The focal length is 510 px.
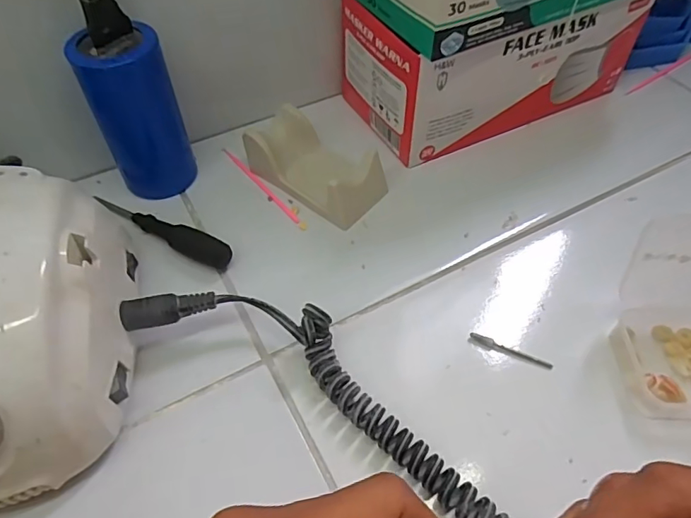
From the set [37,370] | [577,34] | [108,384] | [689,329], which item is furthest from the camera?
[577,34]

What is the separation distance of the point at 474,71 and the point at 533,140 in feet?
0.337

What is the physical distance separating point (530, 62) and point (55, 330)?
31.9 cm

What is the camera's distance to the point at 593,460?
238 mm

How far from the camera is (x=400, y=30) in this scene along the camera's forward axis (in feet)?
0.989

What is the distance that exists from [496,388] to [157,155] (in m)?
0.252

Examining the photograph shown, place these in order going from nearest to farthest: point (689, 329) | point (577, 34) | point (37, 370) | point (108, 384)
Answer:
point (37, 370)
point (108, 384)
point (689, 329)
point (577, 34)

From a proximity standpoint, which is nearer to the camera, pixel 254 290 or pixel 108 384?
pixel 108 384

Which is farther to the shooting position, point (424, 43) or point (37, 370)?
point (424, 43)

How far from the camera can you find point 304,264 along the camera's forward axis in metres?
0.317

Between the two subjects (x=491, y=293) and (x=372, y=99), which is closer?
(x=491, y=293)

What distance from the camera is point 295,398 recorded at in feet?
0.861

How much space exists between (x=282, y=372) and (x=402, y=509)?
11.7 centimetres

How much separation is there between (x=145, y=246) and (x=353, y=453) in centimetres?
18.1

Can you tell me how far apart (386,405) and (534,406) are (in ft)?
0.250

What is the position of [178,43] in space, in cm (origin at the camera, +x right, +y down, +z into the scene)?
(-13.1, -17.0, 39.9)

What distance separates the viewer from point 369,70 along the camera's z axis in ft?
1.153

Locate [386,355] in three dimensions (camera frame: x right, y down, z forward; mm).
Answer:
(22, 51, 269)

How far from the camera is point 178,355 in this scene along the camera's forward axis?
27.7cm

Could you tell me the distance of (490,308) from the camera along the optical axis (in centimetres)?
29.1

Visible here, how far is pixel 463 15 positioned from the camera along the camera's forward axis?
0.274 metres

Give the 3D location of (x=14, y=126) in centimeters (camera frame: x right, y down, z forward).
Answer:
(-22.7, -9.1, 34.8)

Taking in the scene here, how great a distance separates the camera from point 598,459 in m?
0.239
